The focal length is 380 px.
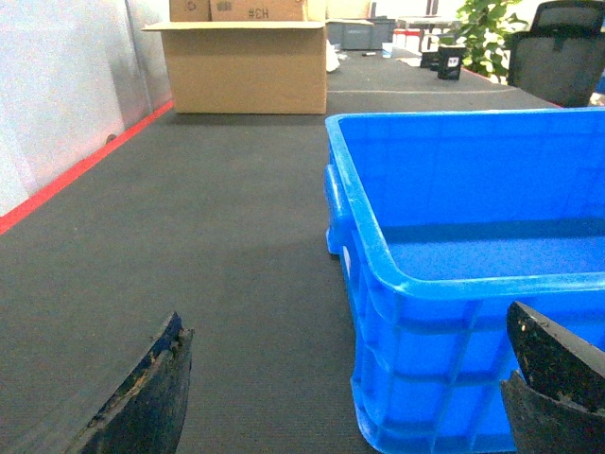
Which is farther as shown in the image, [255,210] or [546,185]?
[255,210]

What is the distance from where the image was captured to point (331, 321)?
0.397 metres

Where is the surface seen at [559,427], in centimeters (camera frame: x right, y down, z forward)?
(4.9, 3.8, 7.6)

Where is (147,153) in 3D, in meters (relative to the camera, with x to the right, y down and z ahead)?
(-0.365, -0.184, 0.853)

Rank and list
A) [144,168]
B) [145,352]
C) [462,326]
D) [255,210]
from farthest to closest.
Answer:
[144,168] > [255,210] > [462,326] > [145,352]

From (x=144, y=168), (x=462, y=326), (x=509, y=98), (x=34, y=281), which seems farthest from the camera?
(x=509, y=98)

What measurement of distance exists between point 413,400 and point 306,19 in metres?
1.038

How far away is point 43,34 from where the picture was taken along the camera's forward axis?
726mm

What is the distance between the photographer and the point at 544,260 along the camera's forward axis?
1.542 ft

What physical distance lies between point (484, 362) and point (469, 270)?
0.246 m

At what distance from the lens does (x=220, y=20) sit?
1007mm

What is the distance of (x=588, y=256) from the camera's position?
47.7 cm

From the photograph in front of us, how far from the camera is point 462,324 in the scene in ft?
0.684

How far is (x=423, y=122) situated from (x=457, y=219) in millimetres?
153

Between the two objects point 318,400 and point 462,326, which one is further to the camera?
point 318,400

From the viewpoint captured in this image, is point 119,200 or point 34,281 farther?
point 119,200

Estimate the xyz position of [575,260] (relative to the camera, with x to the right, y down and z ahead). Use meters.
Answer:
(0.326, 0.030, 0.469)

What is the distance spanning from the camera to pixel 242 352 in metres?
0.363

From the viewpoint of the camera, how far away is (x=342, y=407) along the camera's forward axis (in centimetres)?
31.4

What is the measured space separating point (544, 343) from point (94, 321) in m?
0.428

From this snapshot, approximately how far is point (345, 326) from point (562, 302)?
22.2 centimetres

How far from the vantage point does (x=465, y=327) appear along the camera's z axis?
208mm

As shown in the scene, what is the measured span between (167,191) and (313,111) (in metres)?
0.570
